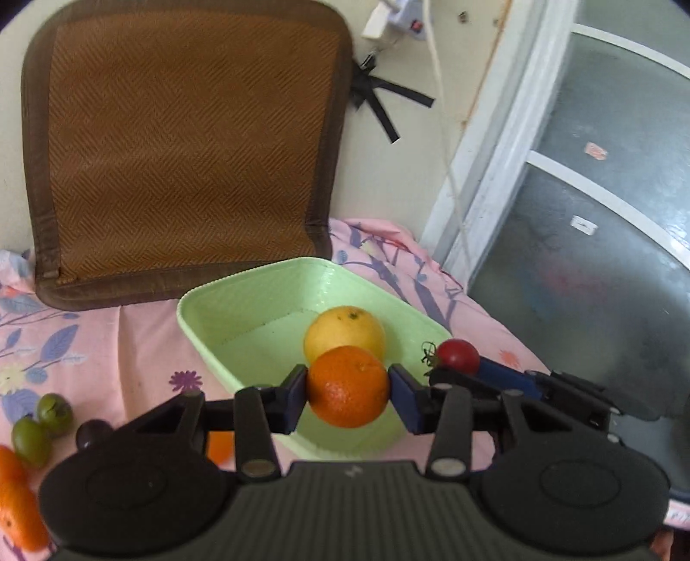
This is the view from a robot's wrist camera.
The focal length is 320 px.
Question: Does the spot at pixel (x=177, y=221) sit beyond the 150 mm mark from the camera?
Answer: Yes

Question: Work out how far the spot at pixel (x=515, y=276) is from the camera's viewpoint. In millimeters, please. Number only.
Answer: 505

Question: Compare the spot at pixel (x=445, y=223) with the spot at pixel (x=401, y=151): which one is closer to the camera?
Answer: spot at pixel (x=401, y=151)

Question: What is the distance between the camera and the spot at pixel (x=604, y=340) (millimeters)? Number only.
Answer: 380

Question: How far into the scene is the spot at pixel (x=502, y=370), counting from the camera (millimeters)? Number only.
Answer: 179

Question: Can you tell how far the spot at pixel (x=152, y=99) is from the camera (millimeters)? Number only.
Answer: 230

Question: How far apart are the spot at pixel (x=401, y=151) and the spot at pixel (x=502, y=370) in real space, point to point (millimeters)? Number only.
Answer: 406

